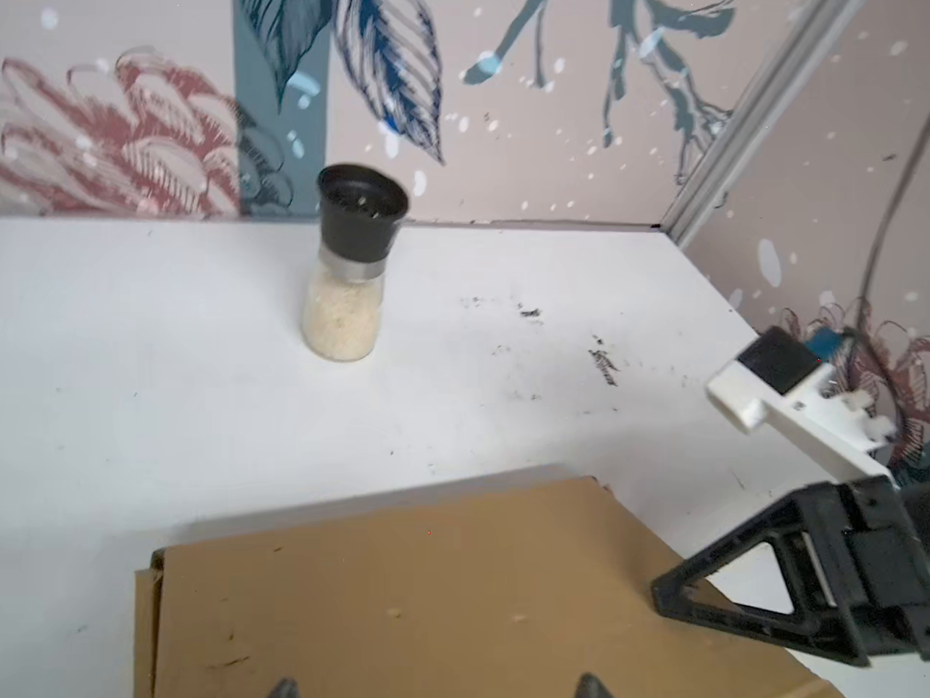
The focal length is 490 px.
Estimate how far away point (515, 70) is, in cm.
52.7
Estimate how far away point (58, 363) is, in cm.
33.5
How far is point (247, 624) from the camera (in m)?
0.21
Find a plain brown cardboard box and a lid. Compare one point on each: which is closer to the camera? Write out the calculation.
Plain brown cardboard box: pixel (439, 617), depth ≈ 22.4 cm
Lid: pixel (362, 199), depth ≈ 33.6 cm
Compare the depths: 22.4 < 33.6
Closer: plain brown cardboard box
